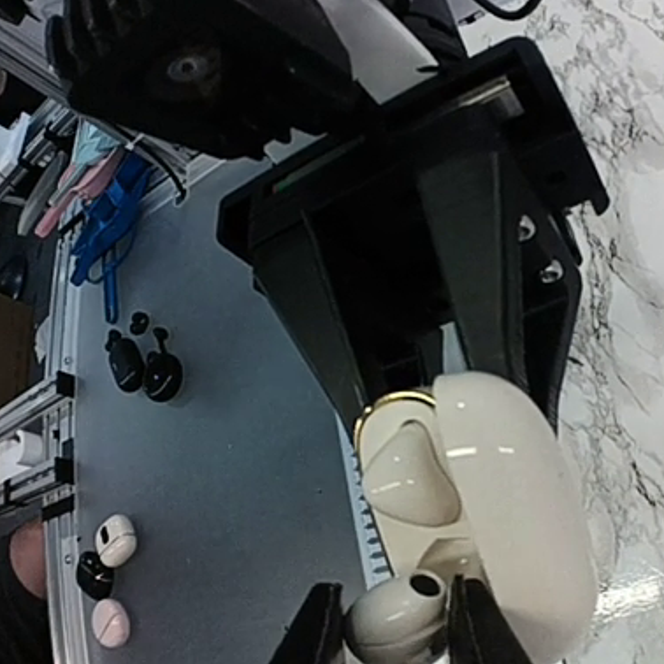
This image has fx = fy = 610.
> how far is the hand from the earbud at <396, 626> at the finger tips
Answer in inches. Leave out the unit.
0.5
